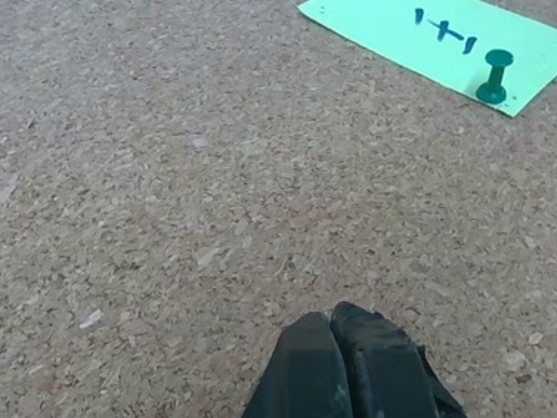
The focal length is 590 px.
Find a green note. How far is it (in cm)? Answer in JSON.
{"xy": [396, 12], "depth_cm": 18.1}
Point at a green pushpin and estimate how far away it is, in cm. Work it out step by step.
Position in the image: (491, 93)
Edge pixels: (489, 102), (502, 50)
Size in the image = √((502 − 489)² + (102 − 50)²) = 54 px
Real size ≈ 1.3 cm
Distance from the camera = focal length × real size / size in the image = 590 × 1.3 / 54 = 14.2 cm
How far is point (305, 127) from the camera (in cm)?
14.5
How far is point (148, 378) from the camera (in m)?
0.101
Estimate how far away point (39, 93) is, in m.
0.150
